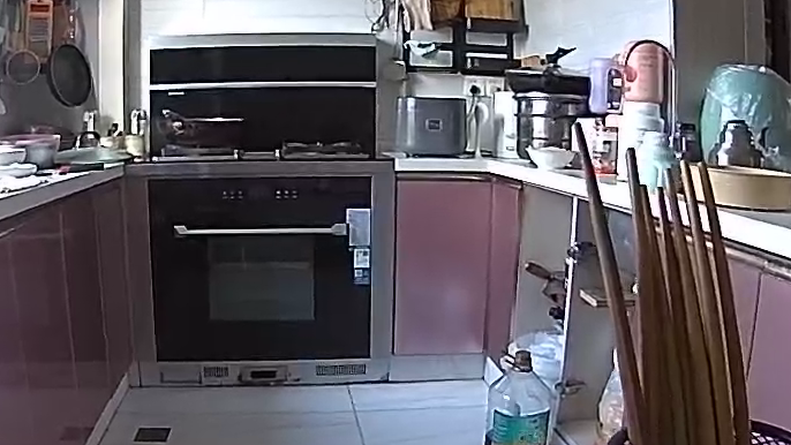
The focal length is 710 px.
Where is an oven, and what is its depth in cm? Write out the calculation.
Position in the image: (261, 269)
Opposite edges: (132, 273), (391, 270)
Size in pixels = √((391 − 132)² + (273 − 270)²) = 259 px
Real size ≈ 88.4 cm
Depth = focal length × real size ÷ size in pixels = 710 × 88.4 ÷ 259 = 242.3 cm
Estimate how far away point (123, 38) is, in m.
2.658
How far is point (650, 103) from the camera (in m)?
1.710
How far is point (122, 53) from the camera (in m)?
2.665
